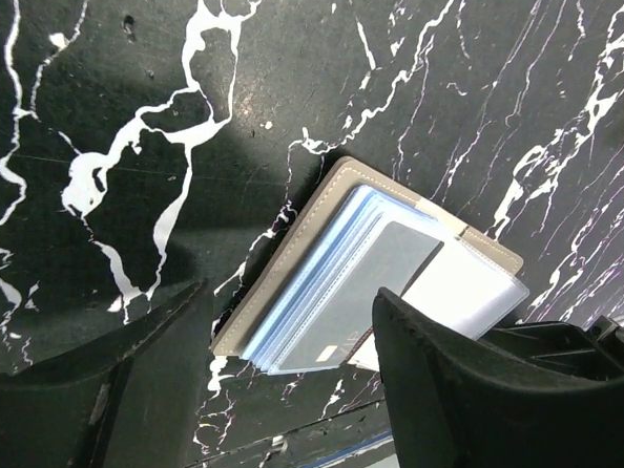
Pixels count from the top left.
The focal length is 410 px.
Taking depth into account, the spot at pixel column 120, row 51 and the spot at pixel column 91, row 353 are 7.2 cm apart.
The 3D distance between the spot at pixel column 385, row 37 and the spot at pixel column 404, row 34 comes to 0.8 cm.
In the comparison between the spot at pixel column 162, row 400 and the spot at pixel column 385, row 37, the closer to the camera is the spot at pixel column 162, row 400.
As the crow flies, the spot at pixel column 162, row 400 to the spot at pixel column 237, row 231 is 7.2 cm.
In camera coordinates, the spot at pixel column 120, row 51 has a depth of 10.0 cm.
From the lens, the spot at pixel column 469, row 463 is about 6.8 cm away.
